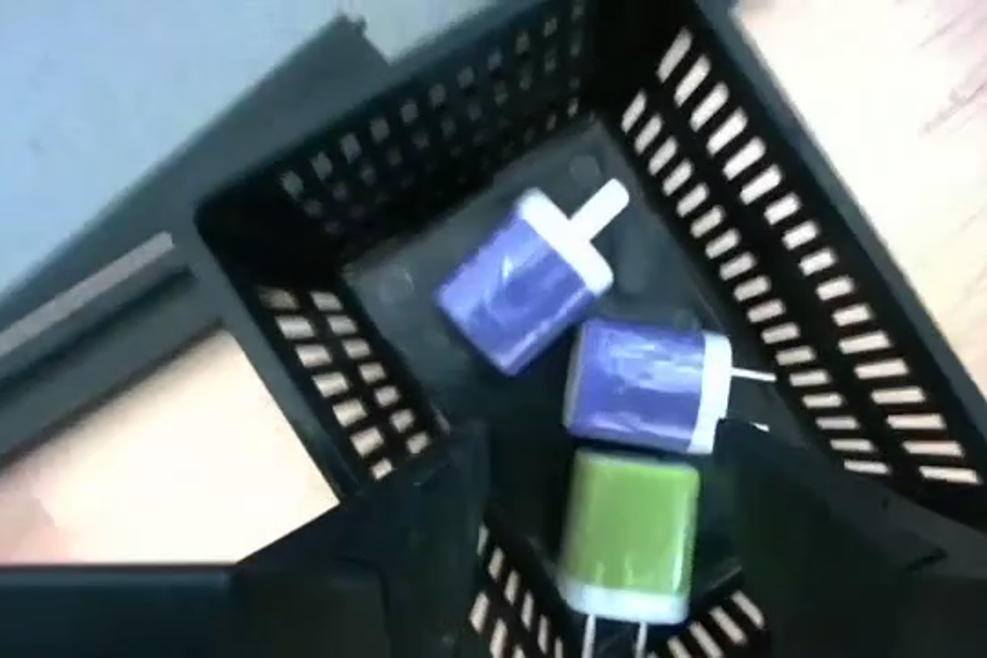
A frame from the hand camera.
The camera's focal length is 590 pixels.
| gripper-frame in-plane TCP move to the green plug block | Right: 0.008 metres and down: 0.025 metres. |
